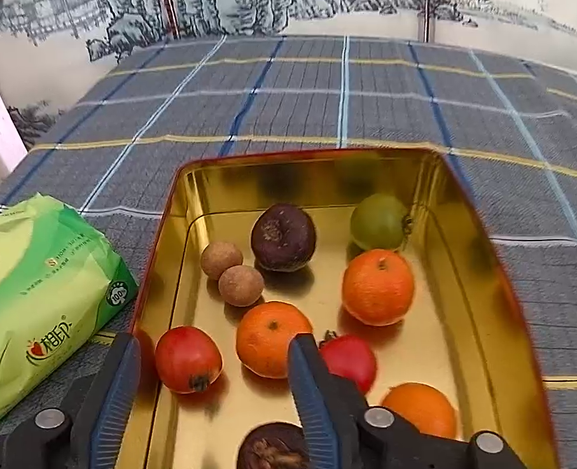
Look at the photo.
Work out how far the spot at pixel (14, 265) is from the spot at pixel (32, 189). Report lengths in millimeters. Just the number. 194
The spot at pixel (156, 117) or the spot at pixel (361, 183): which one is farther away from the camera? spot at pixel (156, 117)
please estimate depth for the spot at pixel (249, 261)
Report lengths in millimeters. Just the number. 252
Depth of the spot at pixel (14, 265) from the viewer (millimeters)? Just the number. 173
Find which of the spot at pixel (483, 308) and the spot at pixel (32, 189) lies farther from the camera. spot at pixel (32, 189)
Depth to the spot at pixel (247, 287), please. Report lengths in millimeters. Just the number. 211
How much is the distance from the spot at pixel (361, 183) to the spot at pixel (156, 117) (millimeters)? Just the number. 260
